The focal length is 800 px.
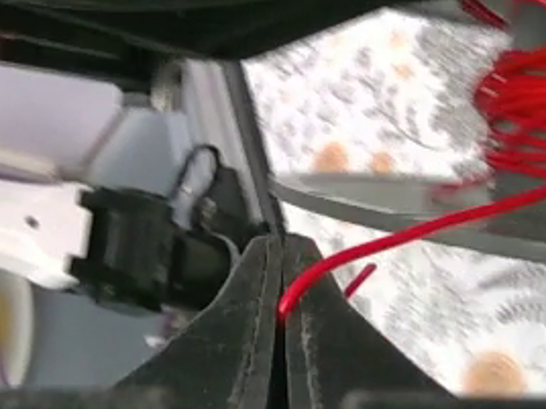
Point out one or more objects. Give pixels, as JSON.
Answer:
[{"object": "red wire", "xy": [371, 247]}]

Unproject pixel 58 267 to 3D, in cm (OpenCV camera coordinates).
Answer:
(-14.0, 4.1, 53.0)

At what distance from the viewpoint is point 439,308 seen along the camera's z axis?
0.477 metres

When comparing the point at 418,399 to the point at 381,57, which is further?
the point at 381,57

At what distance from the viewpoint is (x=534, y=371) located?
417 mm

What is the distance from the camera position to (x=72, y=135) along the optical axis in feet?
3.048

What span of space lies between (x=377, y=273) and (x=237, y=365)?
17.53 inches

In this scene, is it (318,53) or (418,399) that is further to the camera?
(318,53)

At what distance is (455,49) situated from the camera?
20.29 inches

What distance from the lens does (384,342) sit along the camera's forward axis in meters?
0.094

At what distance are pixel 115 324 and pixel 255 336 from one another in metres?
0.719

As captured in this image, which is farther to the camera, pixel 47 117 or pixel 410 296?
pixel 47 117

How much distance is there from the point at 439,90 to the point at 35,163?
1.894 feet

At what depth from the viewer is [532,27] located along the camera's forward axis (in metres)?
0.193

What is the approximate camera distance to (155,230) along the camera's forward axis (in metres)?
0.574

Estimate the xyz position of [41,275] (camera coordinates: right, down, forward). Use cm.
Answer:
(-15.2, 4.6, 53.4)

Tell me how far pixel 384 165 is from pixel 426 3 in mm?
348

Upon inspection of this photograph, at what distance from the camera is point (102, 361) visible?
0.790 metres
